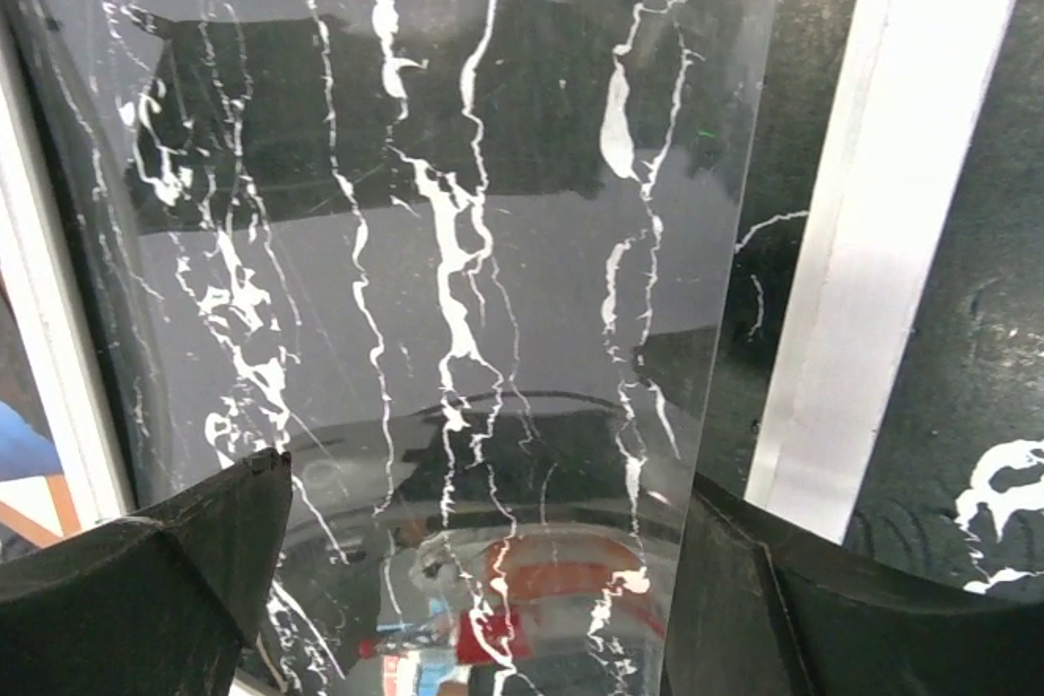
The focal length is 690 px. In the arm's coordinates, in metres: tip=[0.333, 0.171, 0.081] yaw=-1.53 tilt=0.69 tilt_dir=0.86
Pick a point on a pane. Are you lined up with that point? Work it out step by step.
Pane: pixel (399, 200)
Spot straight below the gripper: (582, 364)
Error right in the picture ≈ -0.062 m
Error up in the picture ≈ 0.043 m
Picture right, in the arm's axes = (cos(yaw), sin(yaw)) = (cos(-1.53), sin(-1.53)) = (0.041, -0.999)
Picture up, in the arm's axes = (-sin(yaw), cos(yaw)) = (0.999, 0.041)
Move = error right × picture right + error up × picture up = -0.062 × (0.041, -0.999) + 0.043 × (0.999, 0.041) = (0.040, 0.064) m
New position = tip + move = (0.333, 0.171) + (0.040, 0.064) = (0.373, 0.235) m
Distance to move = √(0.040² + 0.064²) = 0.075 m
Lined up (within 0.02 m)? 0.075 ≥ 0.02, so no
